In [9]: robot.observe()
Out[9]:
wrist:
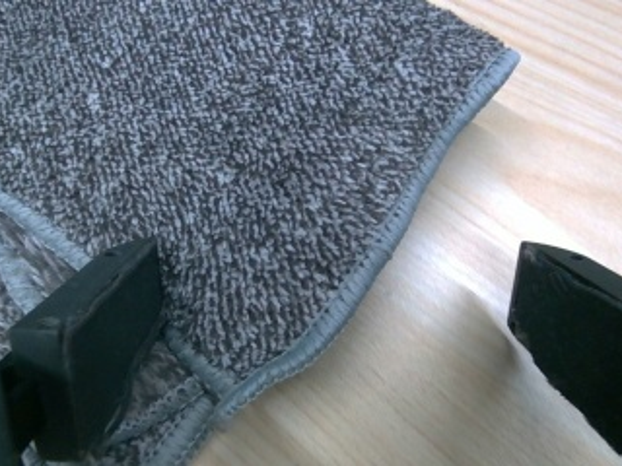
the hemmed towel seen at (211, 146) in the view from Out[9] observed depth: 3.8 inches
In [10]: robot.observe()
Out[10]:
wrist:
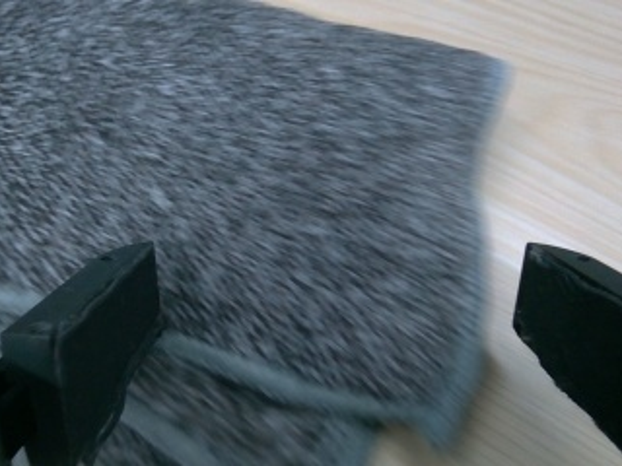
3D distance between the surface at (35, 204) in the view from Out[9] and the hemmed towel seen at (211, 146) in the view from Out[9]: 1.6 inches
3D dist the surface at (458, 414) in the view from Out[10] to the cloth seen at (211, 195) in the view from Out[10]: 3.3 inches
